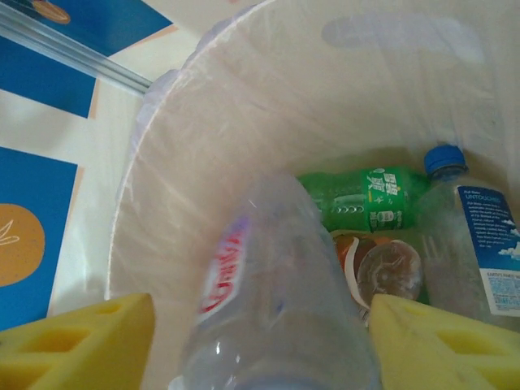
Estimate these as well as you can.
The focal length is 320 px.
To keep a tool well away from the green bottle located at (366, 199), on which side of the blue-capped bottle located at (479, 244) should it wait, left or right in the image?
right
From the camera's view, does putting your hand on the right side of the blue-capped bottle located at (479, 244) and pushing move the blue-capped bottle located at (479, 244) toward the green bottle located at (366, 199)?
yes
